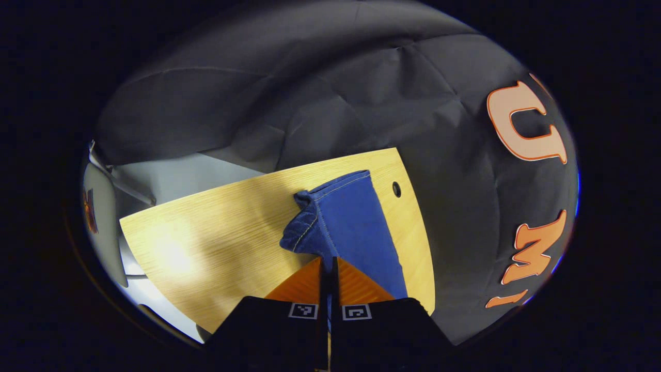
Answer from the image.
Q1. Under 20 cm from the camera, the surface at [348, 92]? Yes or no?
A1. No.

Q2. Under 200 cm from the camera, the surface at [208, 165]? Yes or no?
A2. Yes.

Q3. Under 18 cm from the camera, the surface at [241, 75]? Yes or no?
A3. No.

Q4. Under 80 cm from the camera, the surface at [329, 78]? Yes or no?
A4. Yes.

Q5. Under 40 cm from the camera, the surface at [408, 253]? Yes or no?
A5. No.

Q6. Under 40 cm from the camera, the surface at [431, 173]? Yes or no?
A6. No.

